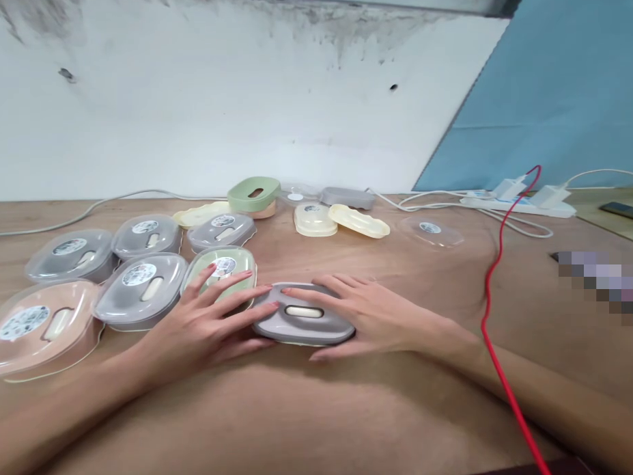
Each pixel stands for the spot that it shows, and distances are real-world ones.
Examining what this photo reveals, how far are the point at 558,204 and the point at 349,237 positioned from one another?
54.8 cm

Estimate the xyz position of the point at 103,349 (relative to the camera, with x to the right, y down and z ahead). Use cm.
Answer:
(-26.3, 18.3, 24.7)

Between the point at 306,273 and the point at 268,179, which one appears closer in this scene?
the point at 306,273

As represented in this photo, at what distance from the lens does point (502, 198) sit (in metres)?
0.601

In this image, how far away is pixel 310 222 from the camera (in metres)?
0.464

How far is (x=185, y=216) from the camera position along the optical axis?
464 mm

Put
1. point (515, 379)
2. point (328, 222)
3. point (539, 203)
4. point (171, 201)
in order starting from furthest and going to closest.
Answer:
1. point (539, 203)
2. point (171, 201)
3. point (328, 222)
4. point (515, 379)

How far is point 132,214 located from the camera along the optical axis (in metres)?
0.473

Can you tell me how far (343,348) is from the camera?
240 millimetres

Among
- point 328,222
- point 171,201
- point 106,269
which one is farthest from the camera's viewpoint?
point 171,201

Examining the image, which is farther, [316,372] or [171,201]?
[171,201]

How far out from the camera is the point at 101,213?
467 millimetres

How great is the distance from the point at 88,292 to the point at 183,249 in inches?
5.97

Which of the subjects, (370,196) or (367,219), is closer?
(367,219)

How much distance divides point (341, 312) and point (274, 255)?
0.631ft

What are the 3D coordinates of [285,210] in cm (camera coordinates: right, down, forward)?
(-7.5, -8.7, 51.9)

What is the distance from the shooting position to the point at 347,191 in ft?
1.688

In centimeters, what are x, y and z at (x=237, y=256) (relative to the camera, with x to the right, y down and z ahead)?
(-12.0, 3.8, 32.0)

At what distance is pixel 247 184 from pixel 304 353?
16.76 inches

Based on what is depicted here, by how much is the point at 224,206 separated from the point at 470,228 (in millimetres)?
565

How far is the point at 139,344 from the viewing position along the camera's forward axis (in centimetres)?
21.0

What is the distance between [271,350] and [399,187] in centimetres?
60.3

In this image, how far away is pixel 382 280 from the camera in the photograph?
1.197 feet
